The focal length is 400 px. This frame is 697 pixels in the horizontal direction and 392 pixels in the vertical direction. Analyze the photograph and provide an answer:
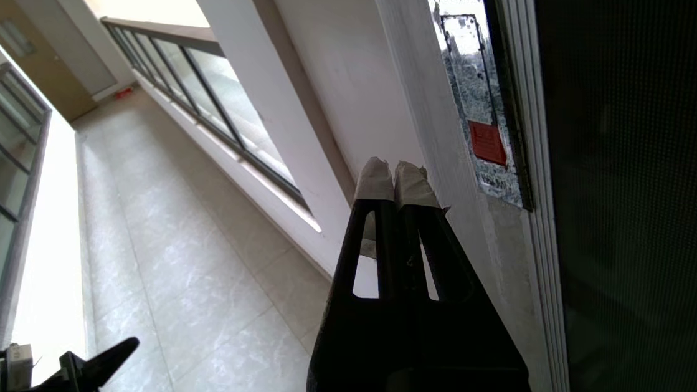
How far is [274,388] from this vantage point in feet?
5.62

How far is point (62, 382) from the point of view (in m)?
0.54

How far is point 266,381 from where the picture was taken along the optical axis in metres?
1.76

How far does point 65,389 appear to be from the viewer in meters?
0.54
